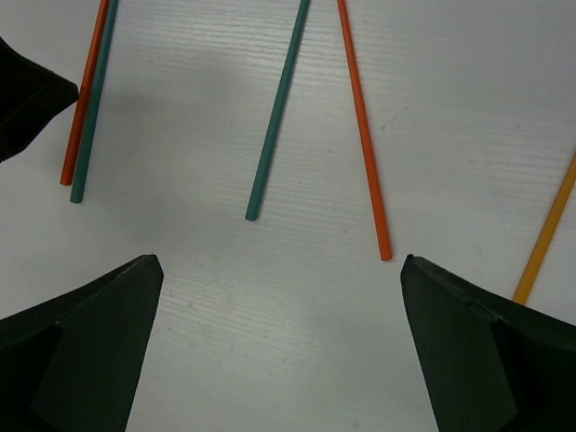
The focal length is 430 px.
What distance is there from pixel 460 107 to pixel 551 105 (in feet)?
0.155

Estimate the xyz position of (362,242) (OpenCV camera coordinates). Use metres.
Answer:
(0.047, 0.017, 0.272)

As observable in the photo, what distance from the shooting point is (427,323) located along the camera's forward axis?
122 mm

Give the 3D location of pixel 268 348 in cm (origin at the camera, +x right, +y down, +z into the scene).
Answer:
(-1.4, 9.2, 29.7)

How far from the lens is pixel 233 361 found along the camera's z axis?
30.5cm

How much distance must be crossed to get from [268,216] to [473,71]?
0.503ft

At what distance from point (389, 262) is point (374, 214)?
32 mm

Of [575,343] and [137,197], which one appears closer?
[575,343]

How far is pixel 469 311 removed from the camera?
0.094m

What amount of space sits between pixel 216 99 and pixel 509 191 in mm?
194

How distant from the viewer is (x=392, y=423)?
27.8cm

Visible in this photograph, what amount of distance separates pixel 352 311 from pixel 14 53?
250 mm

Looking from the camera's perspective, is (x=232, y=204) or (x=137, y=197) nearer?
(x=232, y=204)

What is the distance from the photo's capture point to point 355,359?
0.921 feet

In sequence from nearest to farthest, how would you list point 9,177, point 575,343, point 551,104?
point 575,343, point 551,104, point 9,177

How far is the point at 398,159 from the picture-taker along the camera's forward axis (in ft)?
0.859

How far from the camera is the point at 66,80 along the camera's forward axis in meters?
0.277

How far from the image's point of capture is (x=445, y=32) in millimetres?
248

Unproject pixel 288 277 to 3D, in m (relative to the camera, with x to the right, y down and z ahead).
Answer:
(0.000, 0.041, 0.288)

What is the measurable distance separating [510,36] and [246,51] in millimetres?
160

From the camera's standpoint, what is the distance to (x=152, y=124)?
306 millimetres

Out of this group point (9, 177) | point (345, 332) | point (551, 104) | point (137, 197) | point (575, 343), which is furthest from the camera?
point (9, 177)

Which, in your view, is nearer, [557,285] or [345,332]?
[557,285]
